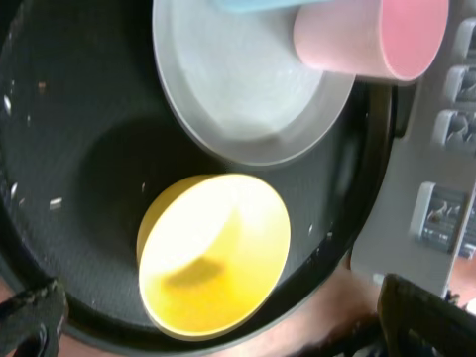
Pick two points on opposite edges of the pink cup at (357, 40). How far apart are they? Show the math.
Real size ≈ 10.4 cm
Edges: (294, 40), (441, 40)
Apparent size = 441 - 294 = 147 px
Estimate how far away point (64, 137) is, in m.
0.198
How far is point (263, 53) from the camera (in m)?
0.254
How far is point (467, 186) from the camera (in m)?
0.288
